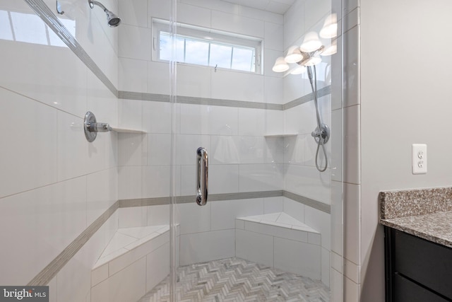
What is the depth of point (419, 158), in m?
0.944
